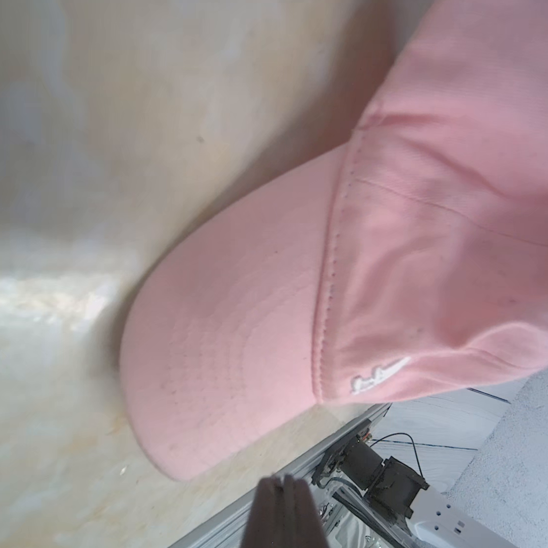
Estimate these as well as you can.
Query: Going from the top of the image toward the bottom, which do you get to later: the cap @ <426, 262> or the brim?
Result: The brim
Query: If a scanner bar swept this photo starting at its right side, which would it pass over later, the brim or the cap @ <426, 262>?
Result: The brim
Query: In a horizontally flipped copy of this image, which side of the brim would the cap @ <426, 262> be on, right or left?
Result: Left
